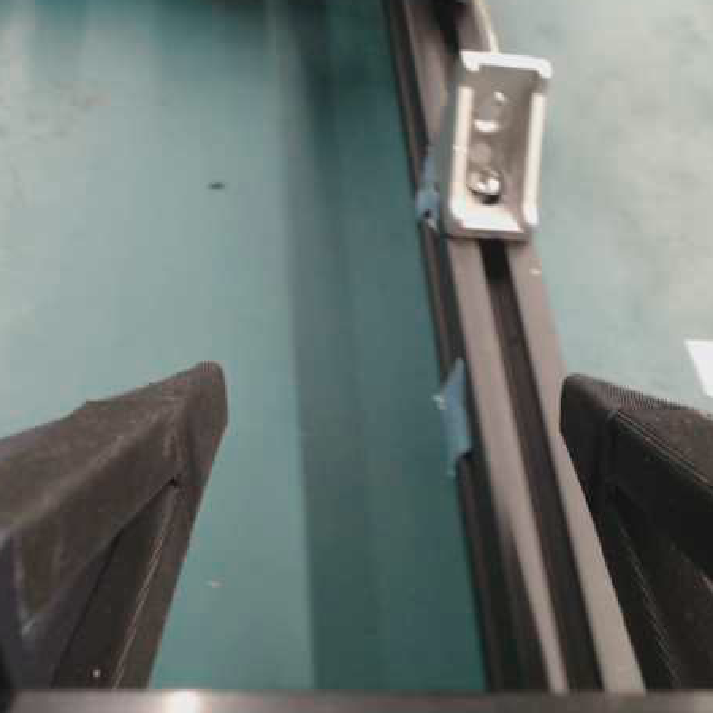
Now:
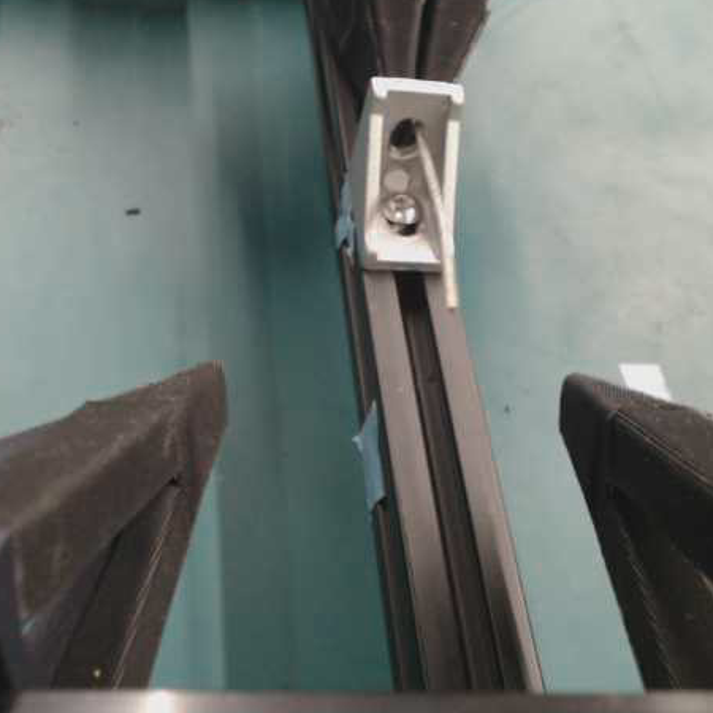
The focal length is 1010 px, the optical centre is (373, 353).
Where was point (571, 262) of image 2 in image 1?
[638, 243]
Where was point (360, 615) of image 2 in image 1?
[440, 568]
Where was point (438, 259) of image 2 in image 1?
[520, 228]
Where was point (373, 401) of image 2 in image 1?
[457, 361]
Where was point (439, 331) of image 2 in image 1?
[522, 297]
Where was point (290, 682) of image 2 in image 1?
[375, 627]
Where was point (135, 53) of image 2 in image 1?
[216, 37]
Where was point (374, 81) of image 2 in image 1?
[466, 55]
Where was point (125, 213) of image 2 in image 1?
[208, 187]
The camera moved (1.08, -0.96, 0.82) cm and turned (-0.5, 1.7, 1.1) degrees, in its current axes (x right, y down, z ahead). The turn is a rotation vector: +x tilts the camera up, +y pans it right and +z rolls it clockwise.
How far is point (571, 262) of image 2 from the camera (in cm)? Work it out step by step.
Same point in image 1: (638, 243)
Lens distortion: small
With the camera's turn undone = (638, 243) rotated by (0.5, -1.7, -1.1) degrees = (604, 230)
Shift in x = 604 - 571 = 33 px
Pixels from centre = 604 - 373 = 231 px
Depth = (focal length * move right - pixels from centre * move ahead) / shift = (1010 * 1.08 - 231 * 0.82) / 33 = (1090.8 - 189.42) / 33 = 901.38 / 33 = 27.3 cm
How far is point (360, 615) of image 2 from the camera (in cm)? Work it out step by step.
Same point in image 1: (440, 568)
Lens distortion: small
With the camera's turn undone = (440, 568) rotated by (0.5, -1.7, -1.1) degrees = (414, 557)
Shift in y = 557 - 615 = -58 px
Pixels from centre = 557 - 353 = 204 px
Depth = (focal length * move down - pixels from centre * move ahead) / shift = (1010 * (-0.96) - 204 * 0.82) / (-58) = (-969.6 - 167.28) / (-58) = -1136.88 / (-58) = 19.6 cm
